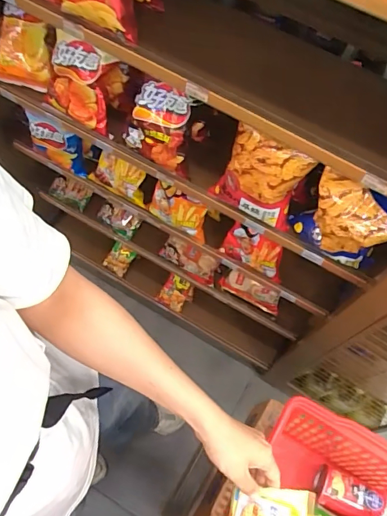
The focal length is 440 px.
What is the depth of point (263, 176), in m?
0.74
